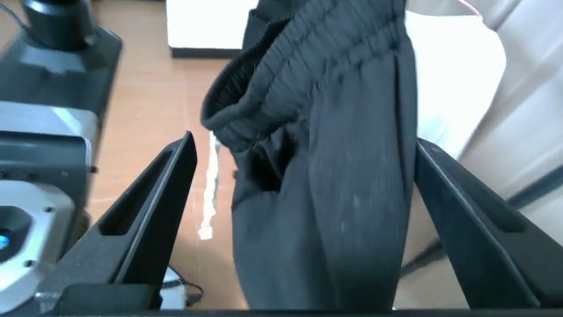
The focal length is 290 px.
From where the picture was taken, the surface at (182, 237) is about 120.1 cm away.
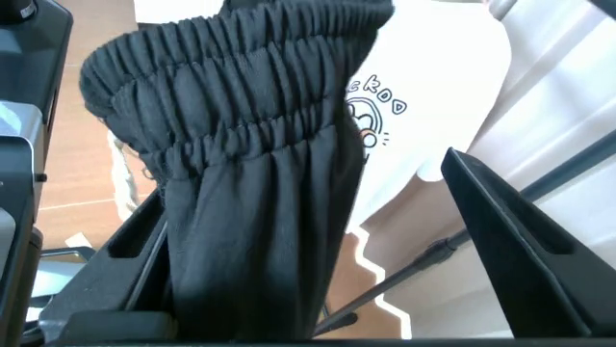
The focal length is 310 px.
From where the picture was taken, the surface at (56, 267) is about 82.8 cm away.
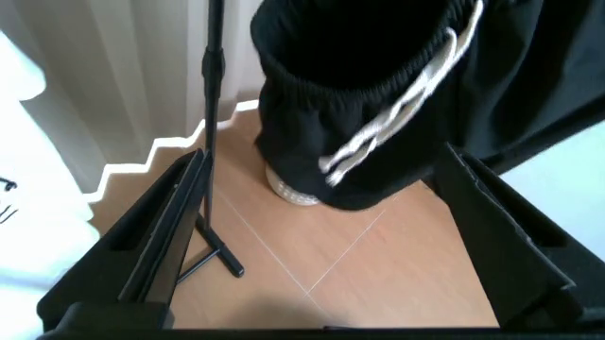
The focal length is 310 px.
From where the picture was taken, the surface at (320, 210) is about 141.7 cm away.
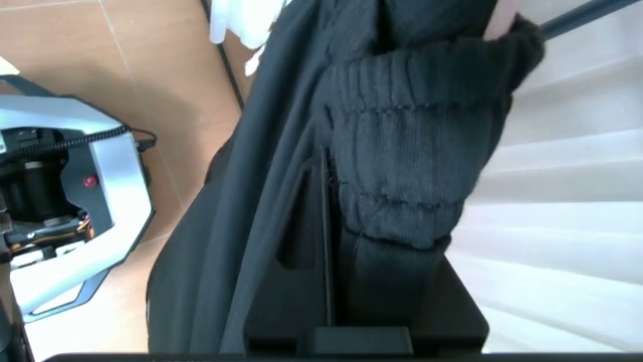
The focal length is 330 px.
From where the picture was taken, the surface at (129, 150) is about 85.3 cm away.
